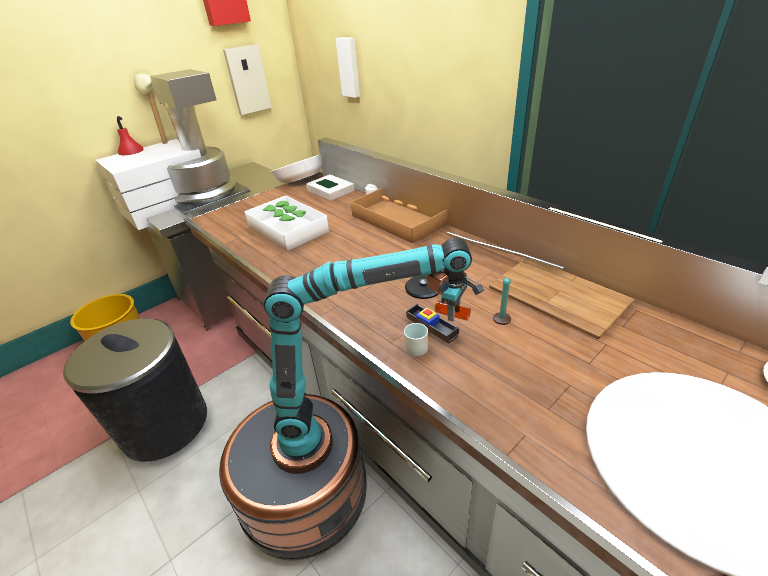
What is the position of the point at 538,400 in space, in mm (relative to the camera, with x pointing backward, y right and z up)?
(-1330, 487, -355)

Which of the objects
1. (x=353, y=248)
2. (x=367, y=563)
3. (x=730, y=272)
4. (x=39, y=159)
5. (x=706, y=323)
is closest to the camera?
(x=730, y=272)

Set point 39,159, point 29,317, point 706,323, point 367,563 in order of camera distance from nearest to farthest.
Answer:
point 706,323, point 367,563, point 39,159, point 29,317

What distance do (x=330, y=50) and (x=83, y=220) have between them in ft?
6.924

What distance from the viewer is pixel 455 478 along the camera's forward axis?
60.66 inches

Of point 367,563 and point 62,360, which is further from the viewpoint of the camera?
point 62,360

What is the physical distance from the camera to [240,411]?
252.5cm

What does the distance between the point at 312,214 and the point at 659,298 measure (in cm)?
171.4

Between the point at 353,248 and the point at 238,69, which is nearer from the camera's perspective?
the point at 353,248

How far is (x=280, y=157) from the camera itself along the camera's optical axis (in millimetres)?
3700

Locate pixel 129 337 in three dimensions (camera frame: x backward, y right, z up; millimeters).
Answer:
(-2178, -1315, -256)

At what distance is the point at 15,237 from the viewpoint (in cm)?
266.8

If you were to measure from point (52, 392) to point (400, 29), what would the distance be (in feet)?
10.469

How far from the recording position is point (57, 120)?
2.582 meters

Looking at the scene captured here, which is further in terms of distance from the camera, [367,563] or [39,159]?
[39,159]

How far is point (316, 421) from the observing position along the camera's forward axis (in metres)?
1.784

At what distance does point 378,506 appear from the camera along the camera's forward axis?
6.601 ft

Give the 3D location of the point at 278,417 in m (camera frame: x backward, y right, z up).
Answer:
(-1.620, -0.406, -0.498)

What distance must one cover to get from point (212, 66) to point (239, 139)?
0.538 m

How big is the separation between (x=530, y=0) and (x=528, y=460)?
187.6 cm

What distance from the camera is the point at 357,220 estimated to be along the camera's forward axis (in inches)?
95.39

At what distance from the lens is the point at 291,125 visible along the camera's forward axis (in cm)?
365.1

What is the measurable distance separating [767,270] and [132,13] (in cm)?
347.5
